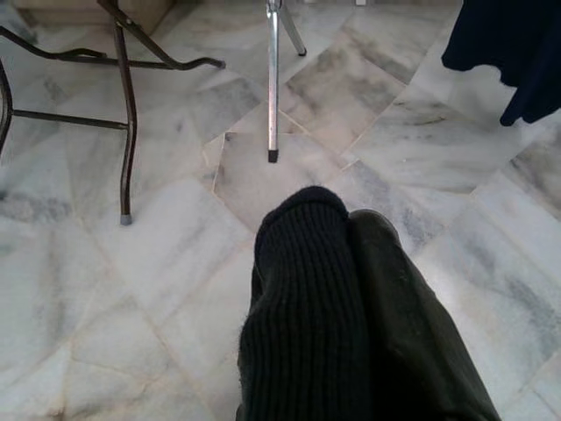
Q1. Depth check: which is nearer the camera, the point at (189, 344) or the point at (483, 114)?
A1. the point at (189, 344)

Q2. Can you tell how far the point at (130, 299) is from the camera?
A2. 748 millimeters

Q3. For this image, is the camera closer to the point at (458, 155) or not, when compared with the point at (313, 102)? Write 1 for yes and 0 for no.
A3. 1

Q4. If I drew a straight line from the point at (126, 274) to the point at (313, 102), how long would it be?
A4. 661 millimeters

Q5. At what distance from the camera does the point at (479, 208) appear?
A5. 780 millimeters

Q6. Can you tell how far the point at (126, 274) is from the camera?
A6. 779 millimeters

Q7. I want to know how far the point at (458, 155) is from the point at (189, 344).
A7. 748 millimeters

